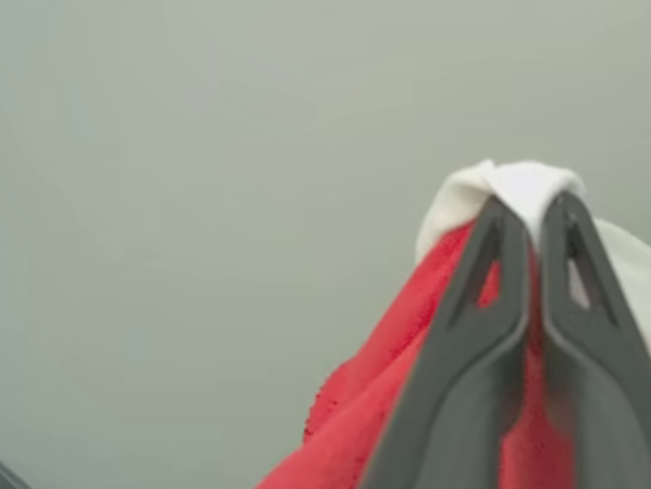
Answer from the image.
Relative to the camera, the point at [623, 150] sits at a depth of 543 millimeters.
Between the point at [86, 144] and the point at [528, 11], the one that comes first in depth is the point at [528, 11].
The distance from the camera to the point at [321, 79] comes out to 558 millimeters.
